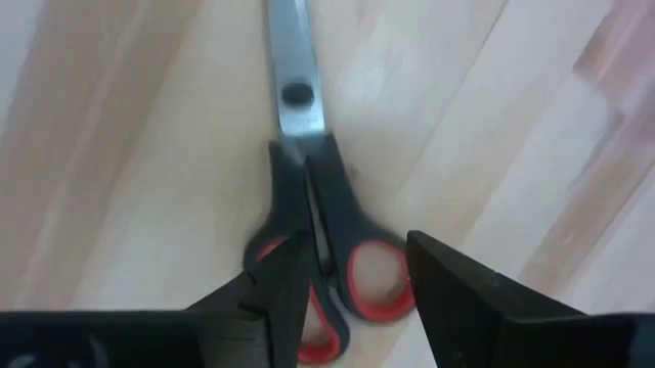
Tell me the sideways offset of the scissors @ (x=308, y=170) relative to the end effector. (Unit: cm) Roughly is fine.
2 centimetres to the left.
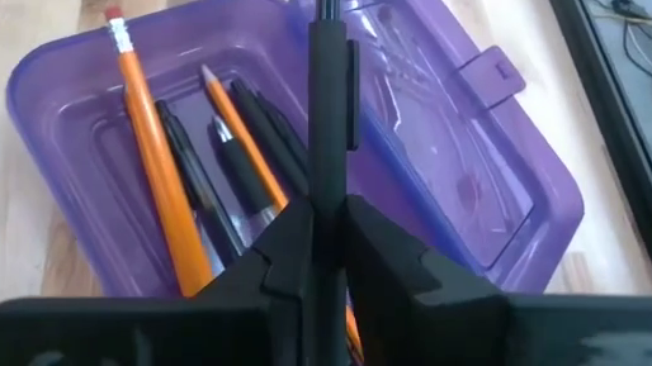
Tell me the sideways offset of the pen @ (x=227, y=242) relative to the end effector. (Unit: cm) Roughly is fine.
4 centimetres to the left.
